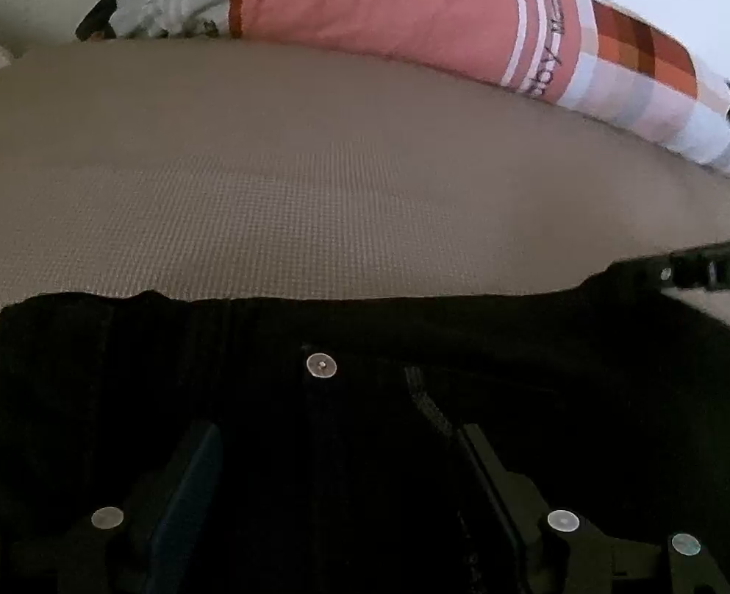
How far off is the surface at column 624, row 30 from the surface at column 424, row 155?

341 millimeters.

Now find how far the surface at column 159, row 158 is from the surface at column 521, row 203.

236 millimeters.

The surface at column 624, row 30 or the surface at column 424, row 155: which one is farther away from the camera?

The surface at column 624, row 30.

camera to the surface at column 159, row 158 distance pls

244 millimeters.

Can you estimate how far the surface at column 100, row 229 is from the surface at column 10, row 161?

114 millimeters.

